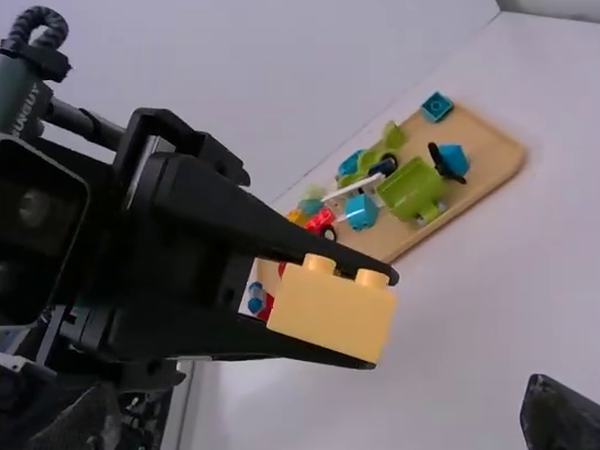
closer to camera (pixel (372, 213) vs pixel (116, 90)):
pixel (372, 213)
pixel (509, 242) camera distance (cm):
37.6
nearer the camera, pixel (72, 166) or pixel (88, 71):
pixel (72, 166)
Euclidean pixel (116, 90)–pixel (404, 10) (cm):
48.6
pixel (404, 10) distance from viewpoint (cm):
70.5
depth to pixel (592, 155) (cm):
37.6
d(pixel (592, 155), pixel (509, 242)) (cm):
10.9
